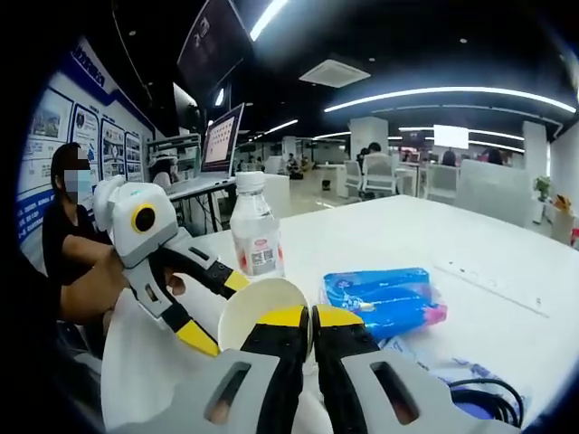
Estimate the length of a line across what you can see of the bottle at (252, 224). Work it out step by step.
Physical size: about 5.7 cm
Edges: (230, 228), (279, 221)
Apparent size = sqrt((279 - 230)^2 + (228 - 221)^2) = 49 px
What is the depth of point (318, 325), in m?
0.09
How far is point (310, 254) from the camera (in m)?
0.39
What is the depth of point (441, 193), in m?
1.90
